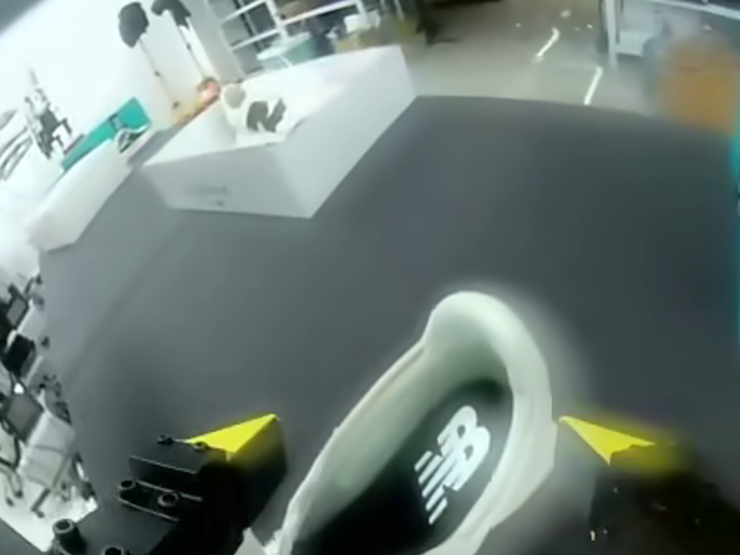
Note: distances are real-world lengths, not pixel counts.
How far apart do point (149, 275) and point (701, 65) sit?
190.9 cm

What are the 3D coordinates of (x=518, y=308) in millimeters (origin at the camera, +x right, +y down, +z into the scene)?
(107, 22, 262)

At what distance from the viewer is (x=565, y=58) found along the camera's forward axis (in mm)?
2173

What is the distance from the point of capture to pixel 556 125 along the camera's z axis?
1.277 ft

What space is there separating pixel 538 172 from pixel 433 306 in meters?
0.183

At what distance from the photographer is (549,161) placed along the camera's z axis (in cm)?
35.3

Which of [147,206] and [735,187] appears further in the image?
[147,206]

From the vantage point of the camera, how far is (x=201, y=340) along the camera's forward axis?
1.204ft

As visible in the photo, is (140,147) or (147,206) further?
(140,147)

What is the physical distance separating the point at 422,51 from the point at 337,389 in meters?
3.565

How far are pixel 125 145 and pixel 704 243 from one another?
1.651 m

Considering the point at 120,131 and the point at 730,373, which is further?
the point at 120,131

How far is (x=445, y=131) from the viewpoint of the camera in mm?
453

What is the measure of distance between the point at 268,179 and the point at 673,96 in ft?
5.349

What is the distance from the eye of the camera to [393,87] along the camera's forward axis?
1.638ft

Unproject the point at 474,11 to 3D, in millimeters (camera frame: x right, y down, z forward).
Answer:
(1129, -3196, 3633)

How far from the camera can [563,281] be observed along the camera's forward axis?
0.261m

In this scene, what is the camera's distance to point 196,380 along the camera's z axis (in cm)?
33.6

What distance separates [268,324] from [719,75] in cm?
174.3

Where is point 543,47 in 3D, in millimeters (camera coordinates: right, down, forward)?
(1308, -1849, 2403)

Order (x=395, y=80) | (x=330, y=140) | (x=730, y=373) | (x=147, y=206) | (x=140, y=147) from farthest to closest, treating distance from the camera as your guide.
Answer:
(x=140, y=147) > (x=147, y=206) > (x=395, y=80) > (x=330, y=140) > (x=730, y=373)

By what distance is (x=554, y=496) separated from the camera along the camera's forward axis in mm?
173

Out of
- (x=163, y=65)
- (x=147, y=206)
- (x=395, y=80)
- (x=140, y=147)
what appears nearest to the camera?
(x=395, y=80)
